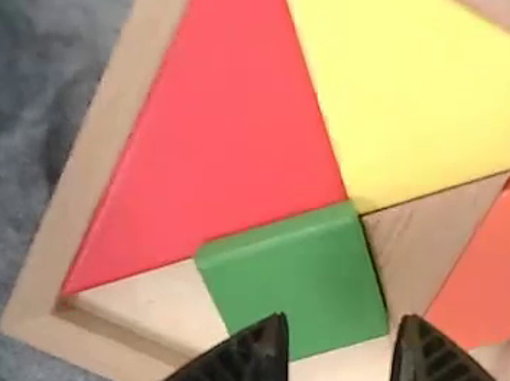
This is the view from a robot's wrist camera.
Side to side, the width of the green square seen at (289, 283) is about 3.7 centimeters.
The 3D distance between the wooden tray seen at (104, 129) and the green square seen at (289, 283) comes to 5.3 centimeters.
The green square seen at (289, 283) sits 14.8 centimeters from the camera.
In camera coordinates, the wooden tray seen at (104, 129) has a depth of 14.2 centimeters.
